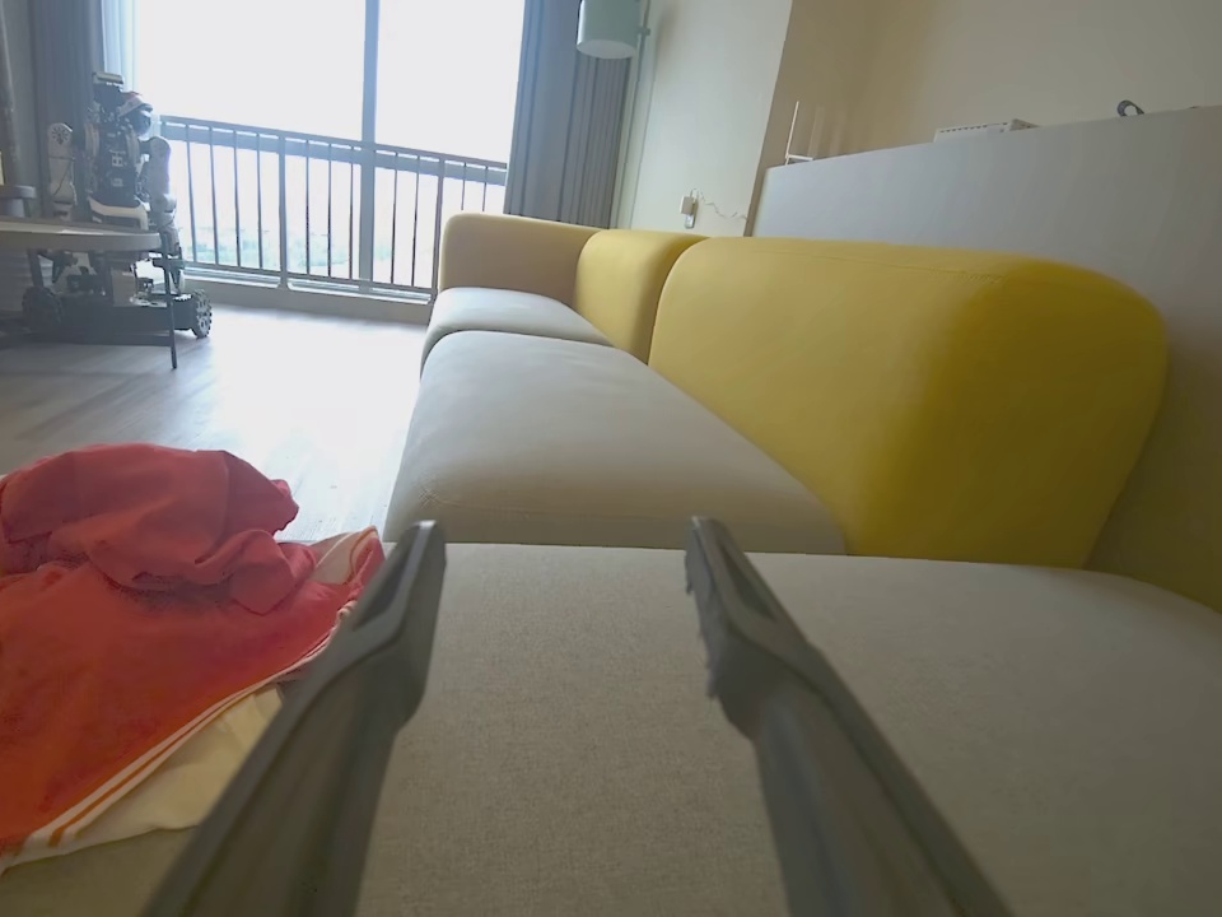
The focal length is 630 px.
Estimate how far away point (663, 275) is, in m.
1.688
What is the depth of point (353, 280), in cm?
356.1
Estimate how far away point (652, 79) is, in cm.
281.3
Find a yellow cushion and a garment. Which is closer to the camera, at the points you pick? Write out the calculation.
Yellow cushion: pixel (937, 373), depth ≈ 71.0 cm
Garment: pixel (145, 613), depth ≈ 29.4 cm
Depths: 29.4 < 71.0
Answer: garment
